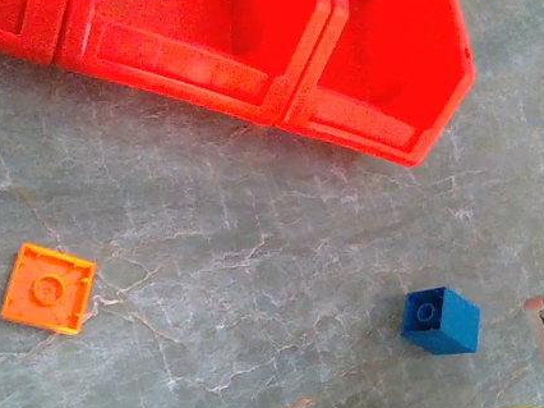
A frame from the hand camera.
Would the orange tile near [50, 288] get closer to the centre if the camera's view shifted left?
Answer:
Yes.
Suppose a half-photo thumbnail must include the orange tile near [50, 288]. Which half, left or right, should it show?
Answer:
Left.
